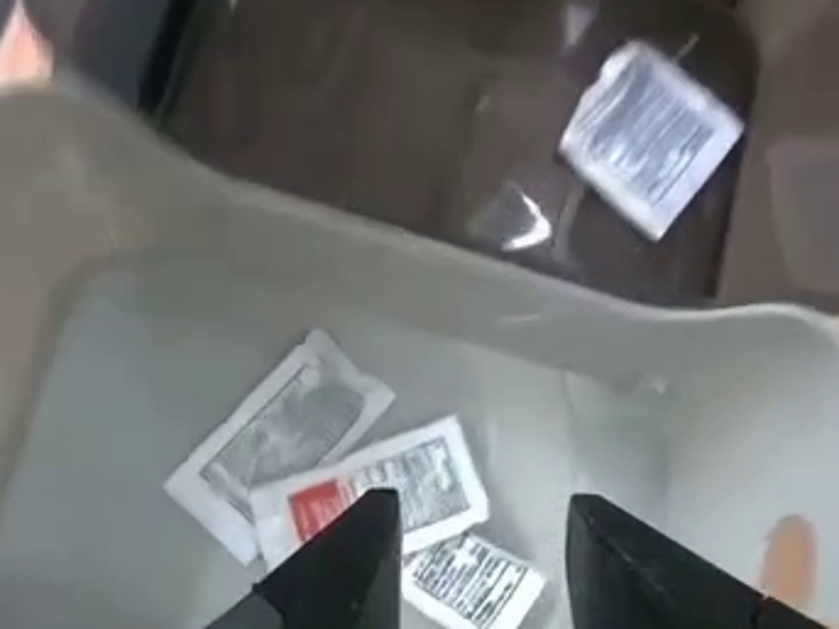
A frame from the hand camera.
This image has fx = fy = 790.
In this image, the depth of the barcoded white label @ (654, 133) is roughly 10 inches.
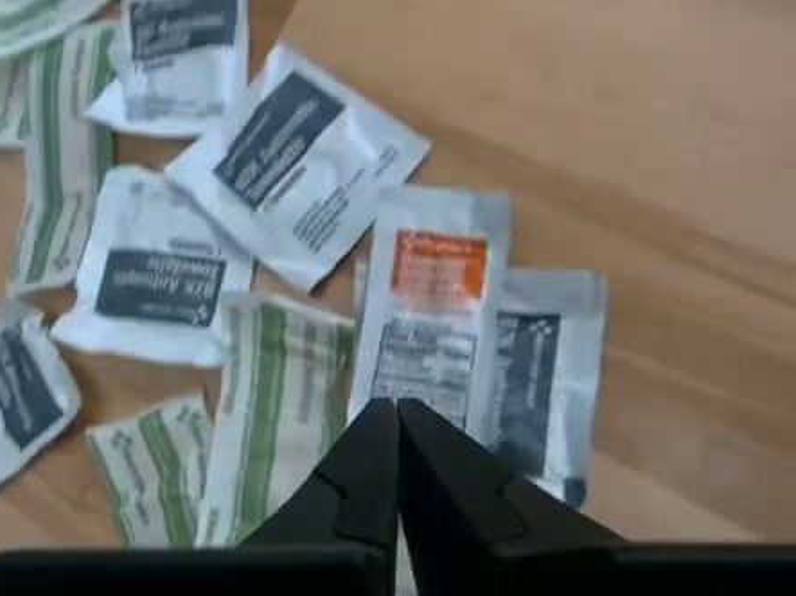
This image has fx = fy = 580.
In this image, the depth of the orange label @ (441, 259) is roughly 5 inches.
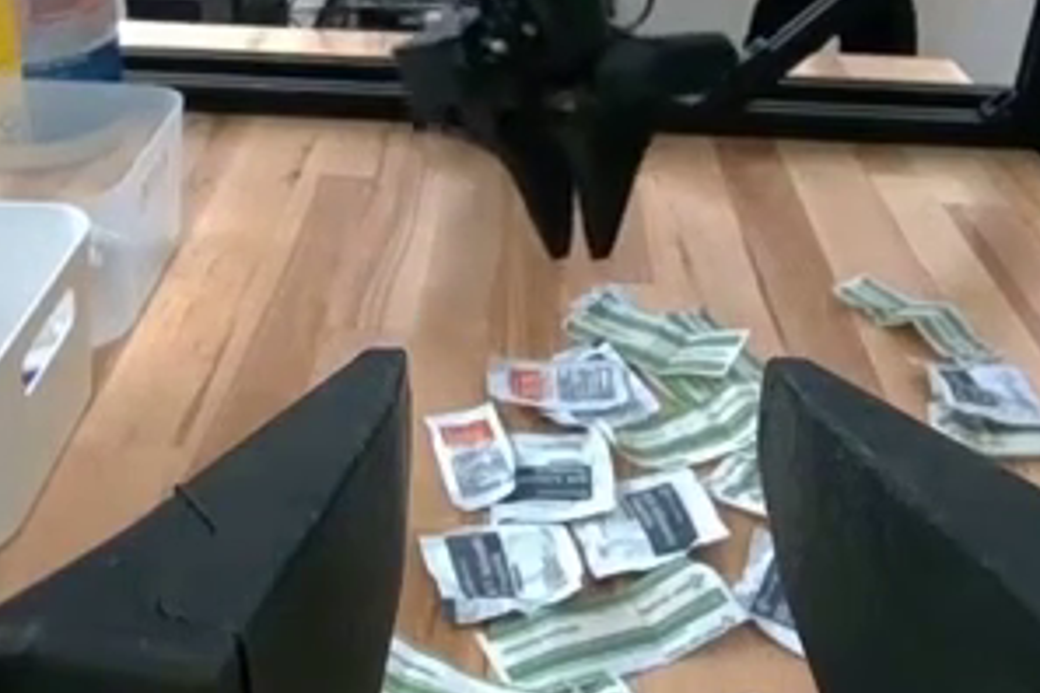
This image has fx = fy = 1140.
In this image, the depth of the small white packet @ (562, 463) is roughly 18 inches.
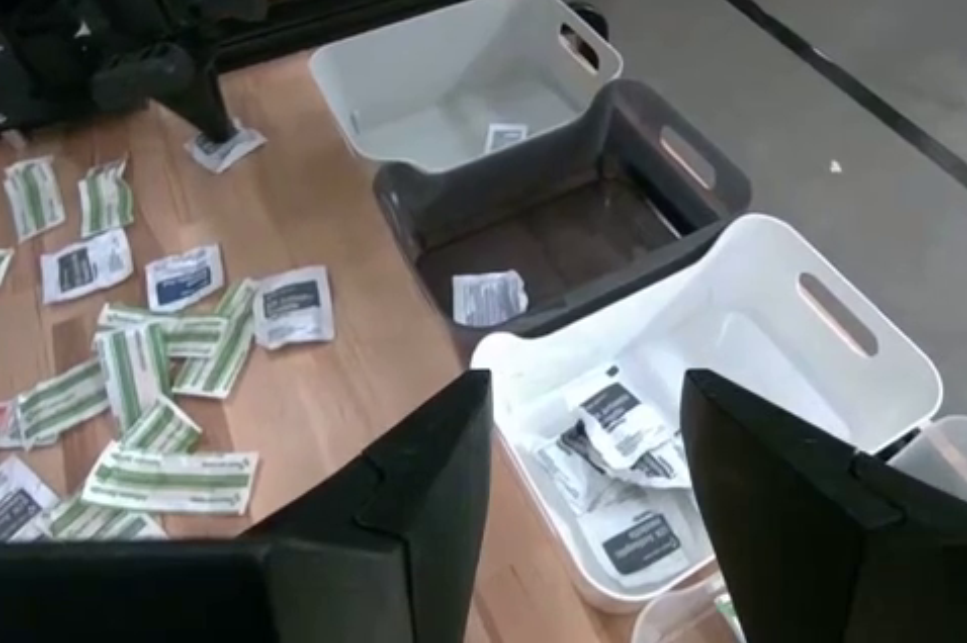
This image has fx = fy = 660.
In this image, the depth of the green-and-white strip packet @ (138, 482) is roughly 14 inches.
